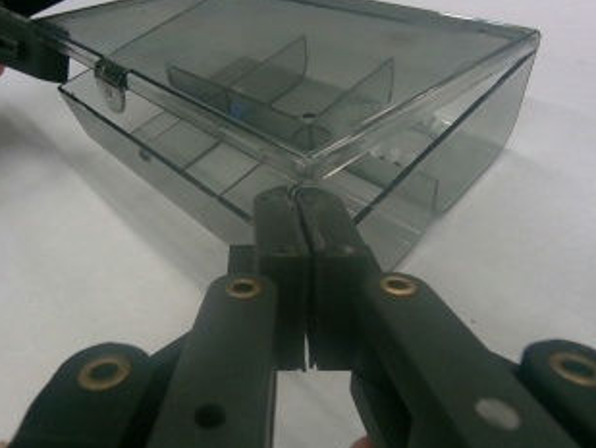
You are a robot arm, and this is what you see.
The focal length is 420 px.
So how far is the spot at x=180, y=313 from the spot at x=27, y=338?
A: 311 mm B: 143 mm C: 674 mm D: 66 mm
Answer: D: 66 mm
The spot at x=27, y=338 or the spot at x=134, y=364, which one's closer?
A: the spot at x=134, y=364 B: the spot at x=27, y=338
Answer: A: the spot at x=134, y=364
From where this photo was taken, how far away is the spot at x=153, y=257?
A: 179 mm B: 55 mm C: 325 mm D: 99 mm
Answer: A: 179 mm
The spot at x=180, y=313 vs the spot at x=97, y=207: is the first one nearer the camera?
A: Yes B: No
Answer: A: Yes
